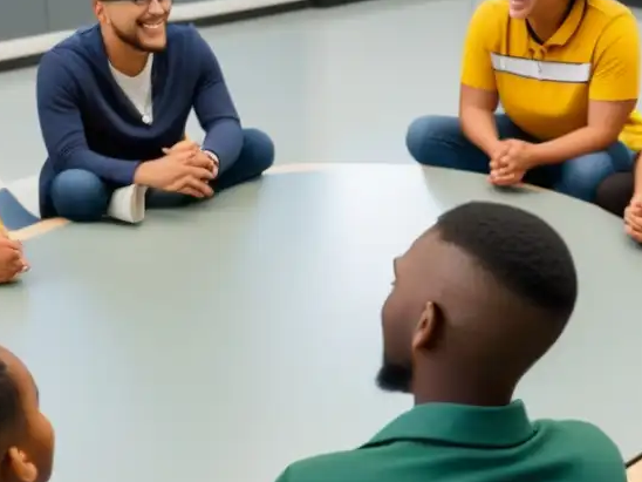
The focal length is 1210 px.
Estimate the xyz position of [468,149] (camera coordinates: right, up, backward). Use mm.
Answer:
(420, 260, -3468)

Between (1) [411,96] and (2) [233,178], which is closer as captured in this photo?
(2) [233,178]

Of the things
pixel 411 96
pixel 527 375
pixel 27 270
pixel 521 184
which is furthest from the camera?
pixel 411 96

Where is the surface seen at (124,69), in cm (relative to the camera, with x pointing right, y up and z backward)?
(-51, 44, -316)

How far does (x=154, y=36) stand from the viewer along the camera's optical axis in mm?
3102

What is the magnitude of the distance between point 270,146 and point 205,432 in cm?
136

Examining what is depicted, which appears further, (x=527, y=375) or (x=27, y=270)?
(x=27, y=270)

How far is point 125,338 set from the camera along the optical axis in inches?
86.2

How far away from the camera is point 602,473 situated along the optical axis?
4.18 ft

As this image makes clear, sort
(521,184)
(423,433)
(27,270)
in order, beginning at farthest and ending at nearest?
(521,184) > (27,270) > (423,433)

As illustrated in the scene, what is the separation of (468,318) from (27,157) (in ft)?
13.2

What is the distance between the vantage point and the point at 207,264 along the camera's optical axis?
2520mm

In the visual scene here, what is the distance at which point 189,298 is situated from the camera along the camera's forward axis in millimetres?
2357

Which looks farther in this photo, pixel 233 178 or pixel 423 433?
pixel 233 178

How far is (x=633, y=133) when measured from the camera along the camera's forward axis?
11.6 feet

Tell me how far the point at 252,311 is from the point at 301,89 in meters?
3.77

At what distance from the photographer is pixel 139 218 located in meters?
2.79

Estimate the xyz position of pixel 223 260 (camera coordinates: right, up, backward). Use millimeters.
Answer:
(-204, -42, -2533)

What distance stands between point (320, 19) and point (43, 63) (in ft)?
14.4

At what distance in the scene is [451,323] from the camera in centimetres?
130

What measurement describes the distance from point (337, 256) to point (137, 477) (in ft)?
2.88

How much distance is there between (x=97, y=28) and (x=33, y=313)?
108 cm

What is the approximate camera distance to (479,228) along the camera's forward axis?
1.32 meters
